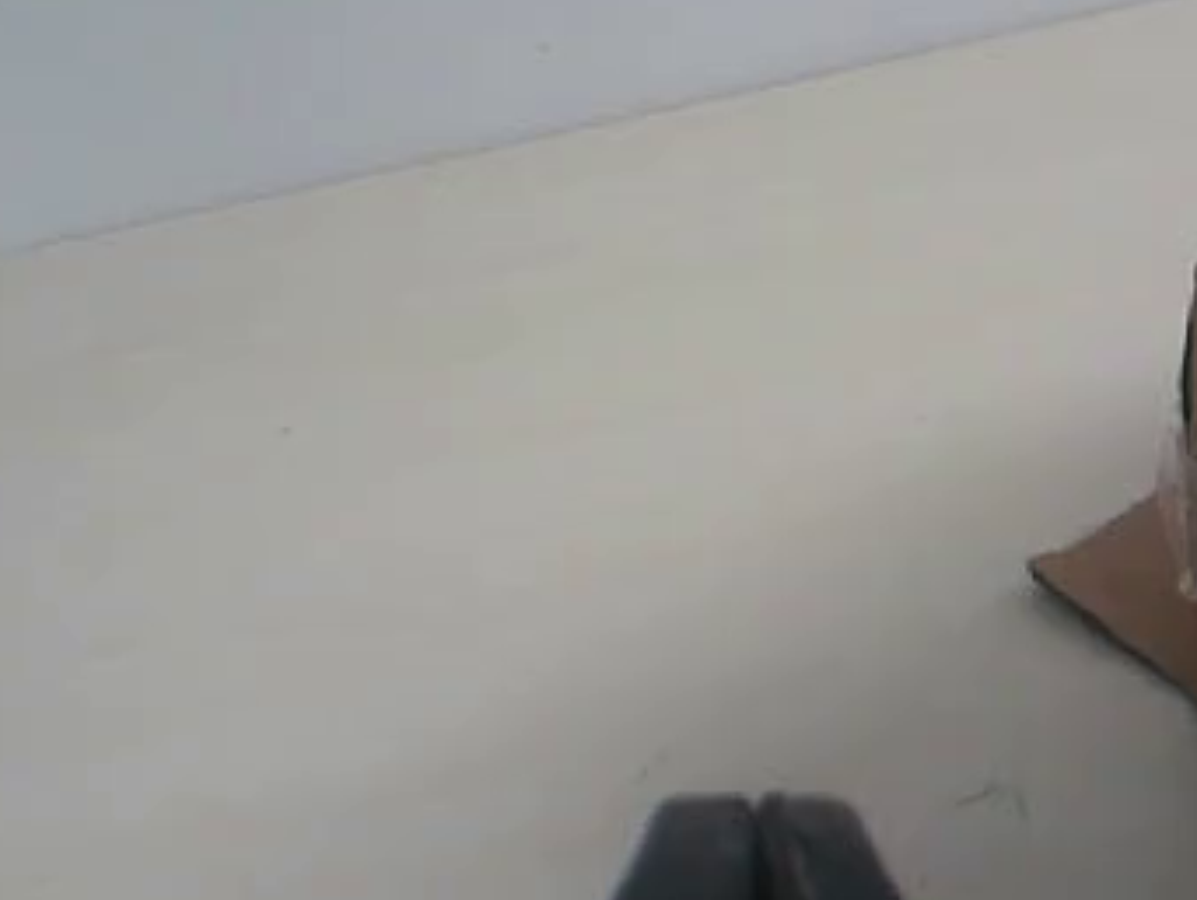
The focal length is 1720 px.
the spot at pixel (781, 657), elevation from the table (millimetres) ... 0
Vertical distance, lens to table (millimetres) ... 266
